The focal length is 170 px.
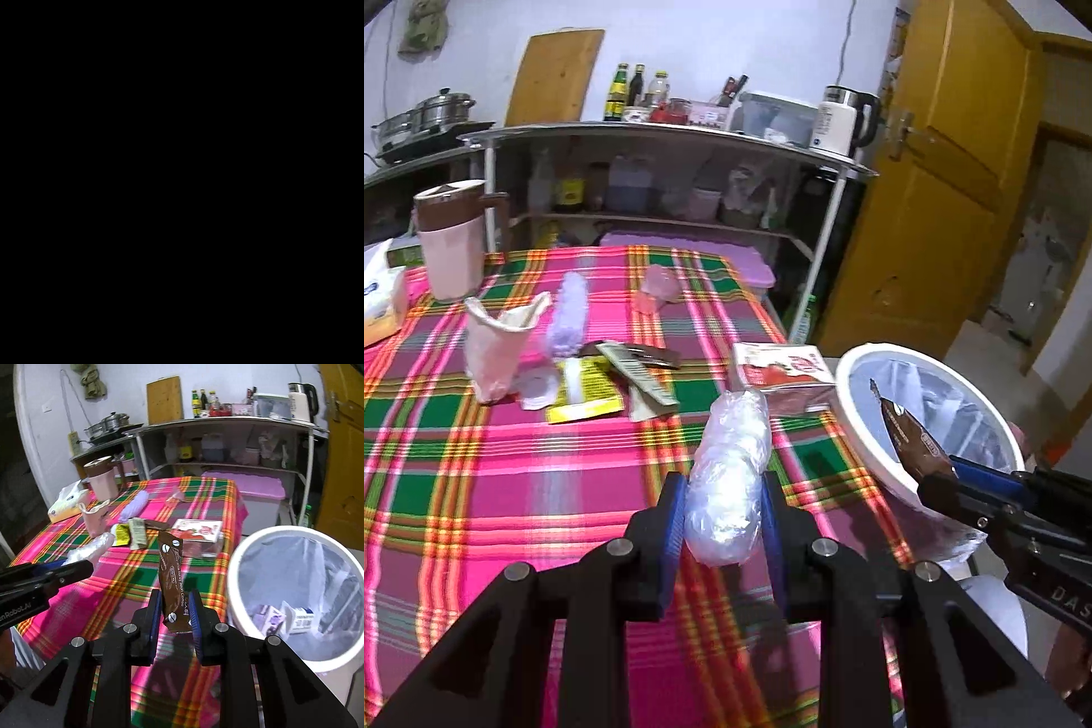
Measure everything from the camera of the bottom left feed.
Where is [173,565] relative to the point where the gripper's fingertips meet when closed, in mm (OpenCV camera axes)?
(-1, -26, 3)

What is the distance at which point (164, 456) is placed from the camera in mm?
1238

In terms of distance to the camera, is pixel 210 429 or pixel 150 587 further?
pixel 210 429

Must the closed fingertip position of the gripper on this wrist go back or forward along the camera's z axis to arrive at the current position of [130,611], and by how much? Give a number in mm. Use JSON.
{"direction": "forward", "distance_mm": 67}

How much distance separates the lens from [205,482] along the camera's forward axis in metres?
0.474

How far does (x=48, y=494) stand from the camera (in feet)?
3.531

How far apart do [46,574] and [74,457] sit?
152.9 cm

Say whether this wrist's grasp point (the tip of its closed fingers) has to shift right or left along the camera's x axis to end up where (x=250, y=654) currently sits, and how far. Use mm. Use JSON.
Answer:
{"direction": "right", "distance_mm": 37}

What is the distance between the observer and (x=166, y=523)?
1.086 feet

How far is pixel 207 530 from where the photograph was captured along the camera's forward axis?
23.9 centimetres

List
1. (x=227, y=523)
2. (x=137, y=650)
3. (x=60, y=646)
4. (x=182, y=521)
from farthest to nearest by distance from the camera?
(x=227, y=523) → (x=182, y=521) → (x=60, y=646) → (x=137, y=650)

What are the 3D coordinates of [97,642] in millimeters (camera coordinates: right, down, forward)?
(-41, 47, 67)

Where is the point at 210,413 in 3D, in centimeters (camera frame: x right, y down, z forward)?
(17.1, -76.9, 77.0)

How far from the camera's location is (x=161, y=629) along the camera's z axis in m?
0.172

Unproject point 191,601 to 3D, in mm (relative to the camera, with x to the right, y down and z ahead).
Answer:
(7, 36, 107)

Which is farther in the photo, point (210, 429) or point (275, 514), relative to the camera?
point (210, 429)

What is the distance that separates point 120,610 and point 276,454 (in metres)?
1.205

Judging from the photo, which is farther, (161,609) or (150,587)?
(150,587)

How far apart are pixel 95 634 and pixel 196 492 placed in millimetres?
387

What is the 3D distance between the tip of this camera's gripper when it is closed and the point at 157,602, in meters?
0.028

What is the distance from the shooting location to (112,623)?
0.600 feet

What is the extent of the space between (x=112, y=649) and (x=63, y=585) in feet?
0.311

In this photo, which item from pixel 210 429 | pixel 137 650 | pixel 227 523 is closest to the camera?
pixel 137 650

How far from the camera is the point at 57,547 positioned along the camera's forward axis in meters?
0.341

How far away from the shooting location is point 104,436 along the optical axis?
0.959 metres

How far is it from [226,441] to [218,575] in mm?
1228

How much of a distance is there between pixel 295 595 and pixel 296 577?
4.1 centimetres
